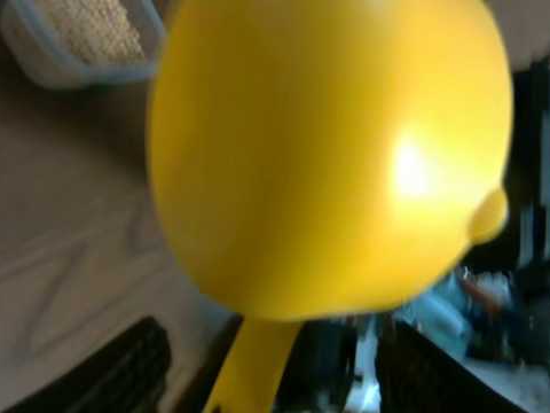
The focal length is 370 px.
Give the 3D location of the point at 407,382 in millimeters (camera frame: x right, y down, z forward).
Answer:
(27, 36, 75)

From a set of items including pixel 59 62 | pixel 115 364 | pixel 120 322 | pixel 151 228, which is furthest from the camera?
pixel 151 228

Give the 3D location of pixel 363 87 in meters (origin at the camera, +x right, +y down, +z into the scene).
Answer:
(0.018, -0.023, 0.073)

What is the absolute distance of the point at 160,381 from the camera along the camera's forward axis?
9.0cm

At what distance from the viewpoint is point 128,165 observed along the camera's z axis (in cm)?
42.6

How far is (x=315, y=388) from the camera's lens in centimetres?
35.1

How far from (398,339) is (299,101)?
0.056m

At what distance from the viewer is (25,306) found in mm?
298

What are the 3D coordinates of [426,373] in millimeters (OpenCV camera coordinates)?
(27, 30, 67)

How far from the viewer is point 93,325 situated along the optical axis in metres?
0.339

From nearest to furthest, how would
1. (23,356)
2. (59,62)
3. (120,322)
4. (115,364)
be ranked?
(115,364) < (23,356) < (59,62) < (120,322)

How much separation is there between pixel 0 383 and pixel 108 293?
10.9 cm

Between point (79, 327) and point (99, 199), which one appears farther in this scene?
point (99, 199)

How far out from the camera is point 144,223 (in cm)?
42.2

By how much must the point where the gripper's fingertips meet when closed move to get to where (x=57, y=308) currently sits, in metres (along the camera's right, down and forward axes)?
(-0.186, 0.053, 0.223)

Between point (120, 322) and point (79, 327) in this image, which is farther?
point (120, 322)

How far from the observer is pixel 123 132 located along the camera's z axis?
432 millimetres

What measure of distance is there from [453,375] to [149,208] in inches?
16.19

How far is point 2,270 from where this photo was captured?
292mm

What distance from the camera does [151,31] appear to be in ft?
1.404

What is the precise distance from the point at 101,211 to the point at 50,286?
0.090m

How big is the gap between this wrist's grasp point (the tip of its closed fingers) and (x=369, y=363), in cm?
30.7

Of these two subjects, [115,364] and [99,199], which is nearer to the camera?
[115,364]

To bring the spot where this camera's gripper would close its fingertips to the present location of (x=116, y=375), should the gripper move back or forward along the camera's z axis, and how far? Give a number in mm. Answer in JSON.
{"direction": "back", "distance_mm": 29}

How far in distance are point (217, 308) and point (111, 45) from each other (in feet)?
1.081

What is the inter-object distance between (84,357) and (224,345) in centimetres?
18.5

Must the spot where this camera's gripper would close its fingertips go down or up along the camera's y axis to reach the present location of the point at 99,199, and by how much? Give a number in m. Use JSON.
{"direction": "up", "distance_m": 0.042}
